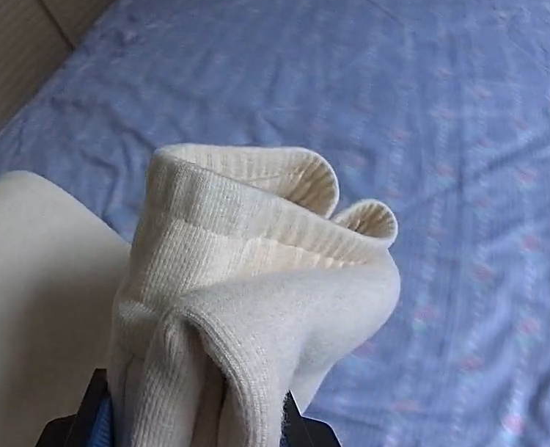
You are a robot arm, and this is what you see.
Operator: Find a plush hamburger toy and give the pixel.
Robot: Not in view
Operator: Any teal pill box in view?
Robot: Nope
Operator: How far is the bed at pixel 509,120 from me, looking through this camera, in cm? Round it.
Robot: 50
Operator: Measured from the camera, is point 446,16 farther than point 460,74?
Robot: Yep
